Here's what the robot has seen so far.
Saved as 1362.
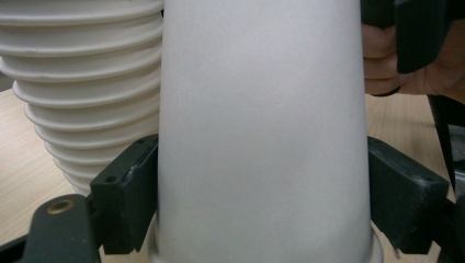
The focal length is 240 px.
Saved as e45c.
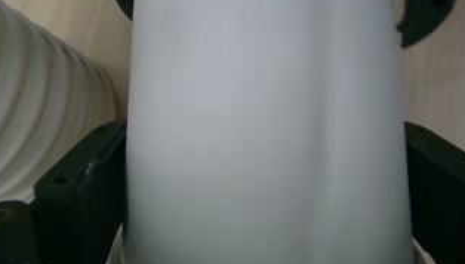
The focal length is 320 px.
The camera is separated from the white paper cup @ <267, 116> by six centimetres.
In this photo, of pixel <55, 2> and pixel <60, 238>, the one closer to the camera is pixel <60, 238>.
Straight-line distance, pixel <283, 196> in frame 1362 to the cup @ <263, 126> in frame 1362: two centimetres.
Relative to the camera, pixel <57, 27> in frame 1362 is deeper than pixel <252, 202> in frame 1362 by four centimetres.
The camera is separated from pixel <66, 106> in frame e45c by fourteen centimetres.
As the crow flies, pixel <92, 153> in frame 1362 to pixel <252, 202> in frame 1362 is eleven centimetres.
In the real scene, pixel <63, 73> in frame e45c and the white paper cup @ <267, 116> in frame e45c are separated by eleven centimetres, point to point.
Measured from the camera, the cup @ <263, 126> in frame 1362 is six centimetres away.
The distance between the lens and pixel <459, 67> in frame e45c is fourteen centimetres.
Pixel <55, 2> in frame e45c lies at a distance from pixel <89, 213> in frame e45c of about eighteen centimetres.
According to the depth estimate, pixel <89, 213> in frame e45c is seven centimetres from the camera.
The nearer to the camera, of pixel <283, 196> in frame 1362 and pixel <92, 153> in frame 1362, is pixel <283, 196> in frame 1362.
